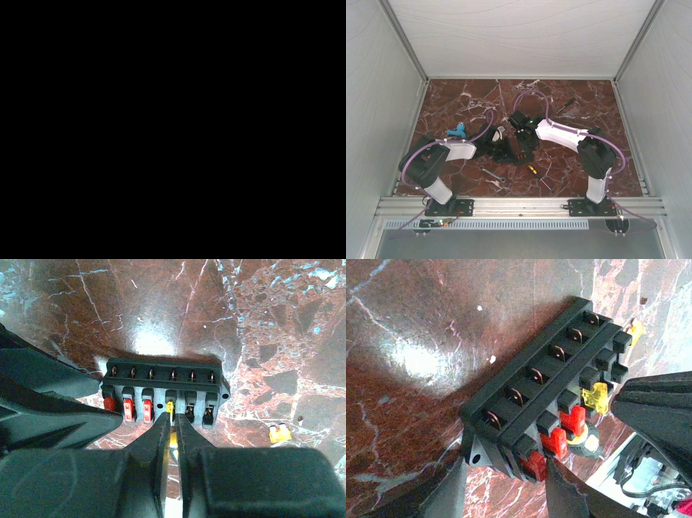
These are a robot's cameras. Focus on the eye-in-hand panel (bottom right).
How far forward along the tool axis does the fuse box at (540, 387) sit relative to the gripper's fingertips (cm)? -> around 2 centimeters
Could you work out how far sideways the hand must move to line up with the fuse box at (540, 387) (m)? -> right 0.02 meters
